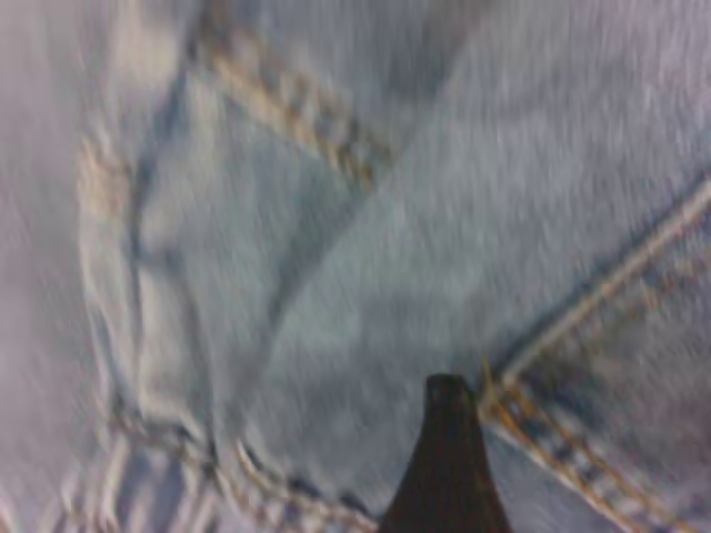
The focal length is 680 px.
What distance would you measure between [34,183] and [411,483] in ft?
0.43

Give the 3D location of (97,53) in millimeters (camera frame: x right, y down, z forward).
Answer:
(-62, -52, 160)

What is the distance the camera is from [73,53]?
162mm

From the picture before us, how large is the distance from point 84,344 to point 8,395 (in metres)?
0.03

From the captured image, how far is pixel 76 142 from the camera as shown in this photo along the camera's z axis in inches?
6.60

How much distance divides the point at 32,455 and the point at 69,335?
0.132 feet

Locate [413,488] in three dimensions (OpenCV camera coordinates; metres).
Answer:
(0.007, 0.028, 0.090)

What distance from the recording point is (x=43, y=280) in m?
0.18

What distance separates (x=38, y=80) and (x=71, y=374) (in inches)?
3.04

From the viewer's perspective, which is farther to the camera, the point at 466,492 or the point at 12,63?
the point at 12,63

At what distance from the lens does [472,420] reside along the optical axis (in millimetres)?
108

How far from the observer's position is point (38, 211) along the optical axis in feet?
0.57

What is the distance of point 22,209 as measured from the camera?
0.17 metres

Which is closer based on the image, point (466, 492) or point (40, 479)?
point (466, 492)

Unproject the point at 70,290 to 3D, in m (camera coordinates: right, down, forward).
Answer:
(-0.077, 0.004, 0.180)

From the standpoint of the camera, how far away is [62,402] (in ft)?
0.62

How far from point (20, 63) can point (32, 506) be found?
124 mm

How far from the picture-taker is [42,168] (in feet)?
0.56

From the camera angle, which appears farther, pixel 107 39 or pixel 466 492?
pixel 107 39

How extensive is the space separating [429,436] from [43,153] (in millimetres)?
124

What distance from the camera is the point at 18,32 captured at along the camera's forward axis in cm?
16.4
